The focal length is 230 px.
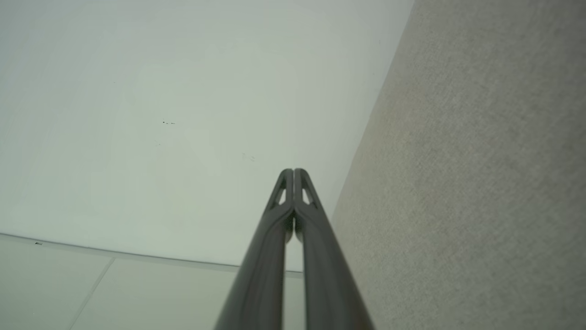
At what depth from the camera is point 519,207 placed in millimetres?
129

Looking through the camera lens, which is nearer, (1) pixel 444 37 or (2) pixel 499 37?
(2) pixel 499 37

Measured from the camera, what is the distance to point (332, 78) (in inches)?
21.51

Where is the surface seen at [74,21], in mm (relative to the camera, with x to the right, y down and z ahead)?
(-508, -330, 490)

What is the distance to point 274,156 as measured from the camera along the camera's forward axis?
69.1 cm

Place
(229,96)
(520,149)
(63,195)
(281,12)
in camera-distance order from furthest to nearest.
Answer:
(63,195) > (229,96) > (281,12) > (520,149)

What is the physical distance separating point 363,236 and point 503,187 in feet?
0.734

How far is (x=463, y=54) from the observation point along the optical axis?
0.188 meters

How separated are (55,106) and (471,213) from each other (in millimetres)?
960

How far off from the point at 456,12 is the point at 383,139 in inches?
6.43

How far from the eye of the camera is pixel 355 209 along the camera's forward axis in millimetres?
393

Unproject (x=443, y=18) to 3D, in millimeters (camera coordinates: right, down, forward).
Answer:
(158, -150, 223)

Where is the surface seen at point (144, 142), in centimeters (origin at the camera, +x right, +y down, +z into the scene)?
(-45.5, -6.3, 68.2)

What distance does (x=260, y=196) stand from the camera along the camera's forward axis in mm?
795

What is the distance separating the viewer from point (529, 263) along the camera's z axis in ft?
0.393

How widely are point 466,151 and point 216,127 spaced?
59.5 centimetres

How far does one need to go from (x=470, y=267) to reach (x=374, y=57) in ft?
1.586

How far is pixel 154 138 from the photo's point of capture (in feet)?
2.207

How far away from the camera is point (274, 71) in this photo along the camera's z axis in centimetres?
54.3

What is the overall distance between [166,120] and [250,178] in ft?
0.987

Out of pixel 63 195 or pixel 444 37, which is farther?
pixel 63 195

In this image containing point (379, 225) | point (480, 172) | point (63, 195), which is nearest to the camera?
point (480, 172)

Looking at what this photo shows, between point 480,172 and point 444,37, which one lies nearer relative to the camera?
point 480,172
